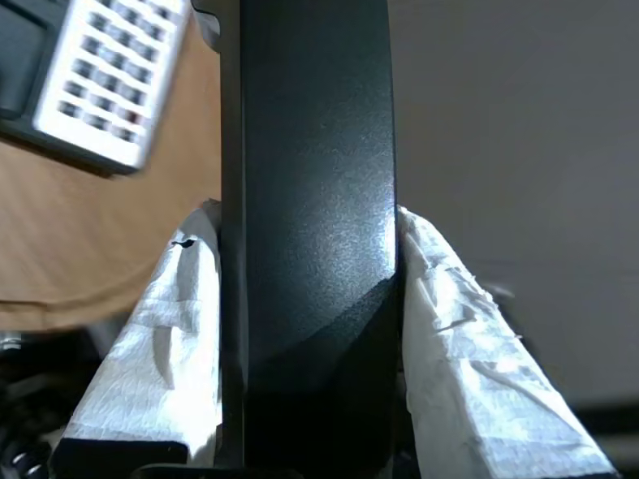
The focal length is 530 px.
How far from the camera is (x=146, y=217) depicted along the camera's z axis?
1.430ft

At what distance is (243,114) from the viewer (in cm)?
9.3

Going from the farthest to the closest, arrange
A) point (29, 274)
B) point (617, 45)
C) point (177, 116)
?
point (617, 45)
point (177, 116)
point (29, 274)

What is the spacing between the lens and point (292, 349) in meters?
0.09

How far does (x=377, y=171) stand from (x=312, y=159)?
1.2 centimetres

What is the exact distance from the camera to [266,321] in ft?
0.30

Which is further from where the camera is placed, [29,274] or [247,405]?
[29,274]

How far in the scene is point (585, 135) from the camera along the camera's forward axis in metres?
0.90

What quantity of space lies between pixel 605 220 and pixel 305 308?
35.67 inches

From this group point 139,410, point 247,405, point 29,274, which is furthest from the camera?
point 29,274

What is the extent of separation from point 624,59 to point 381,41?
0.92 metres

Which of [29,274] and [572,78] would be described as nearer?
[29,274]

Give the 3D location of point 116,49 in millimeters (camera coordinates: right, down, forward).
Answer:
(-133, -126, 337)

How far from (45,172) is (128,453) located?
342mm

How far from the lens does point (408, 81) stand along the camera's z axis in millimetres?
1056

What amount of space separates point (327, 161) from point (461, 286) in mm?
32

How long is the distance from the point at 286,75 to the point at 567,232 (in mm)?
910

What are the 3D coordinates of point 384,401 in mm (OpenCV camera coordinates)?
(11, 29, 96)

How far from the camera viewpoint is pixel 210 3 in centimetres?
10.6

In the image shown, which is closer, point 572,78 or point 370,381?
point 370,381

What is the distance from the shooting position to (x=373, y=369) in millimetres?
96

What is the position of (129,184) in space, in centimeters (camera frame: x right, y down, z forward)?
(-15.4, -4.4, 41.6)

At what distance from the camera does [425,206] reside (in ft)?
3.38
